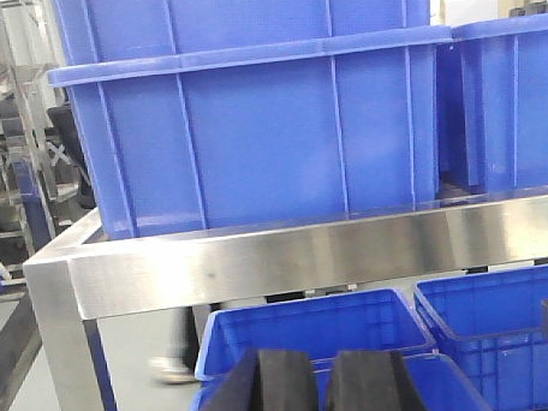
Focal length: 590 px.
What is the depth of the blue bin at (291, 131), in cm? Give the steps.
Real size ≈ 32.0 cm
Edge pixels: (87, 155), (433, 116)
Size in the image = √((433 - 87)² + (155 - 116)²) = 348 px
Depth = focal length × real size / size in the image = 590 × 32.0 / 348 = 54.3 cm
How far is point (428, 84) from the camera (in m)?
0.540
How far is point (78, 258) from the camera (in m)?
0.509
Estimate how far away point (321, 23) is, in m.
0.525
